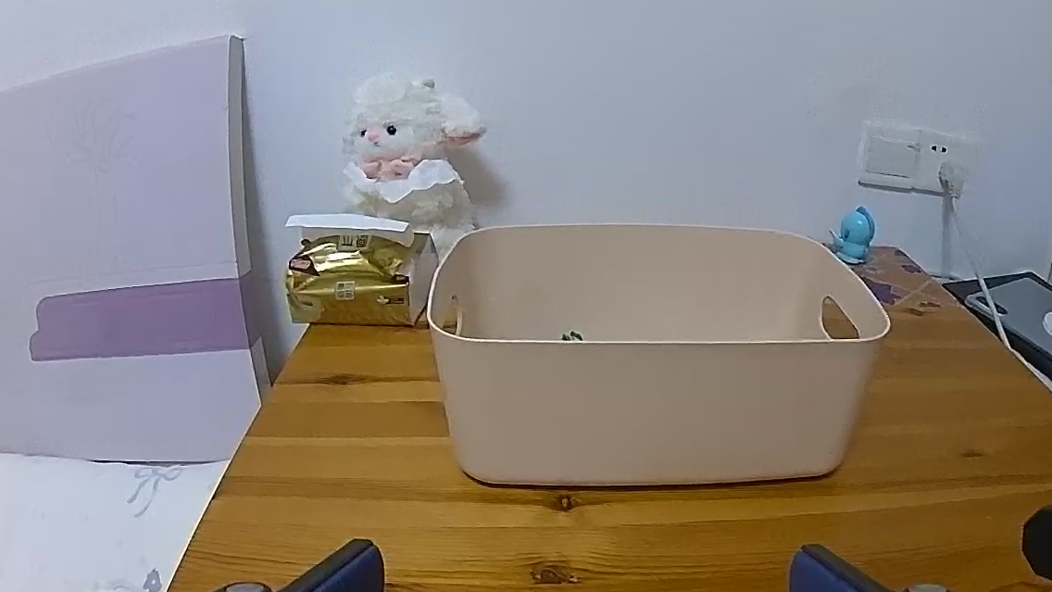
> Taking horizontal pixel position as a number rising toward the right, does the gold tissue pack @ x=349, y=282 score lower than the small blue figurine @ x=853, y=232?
yes
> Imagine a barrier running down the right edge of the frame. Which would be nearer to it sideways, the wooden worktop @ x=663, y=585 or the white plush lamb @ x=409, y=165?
the wooden worktop
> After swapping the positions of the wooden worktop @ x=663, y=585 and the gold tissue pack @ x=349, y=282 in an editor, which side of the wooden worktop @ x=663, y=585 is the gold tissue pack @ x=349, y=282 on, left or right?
right
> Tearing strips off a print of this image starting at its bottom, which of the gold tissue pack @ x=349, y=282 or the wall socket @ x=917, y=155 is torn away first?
the gold tissue pack
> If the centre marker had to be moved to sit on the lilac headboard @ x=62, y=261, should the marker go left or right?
left
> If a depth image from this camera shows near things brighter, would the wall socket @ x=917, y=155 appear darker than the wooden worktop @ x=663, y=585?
yes
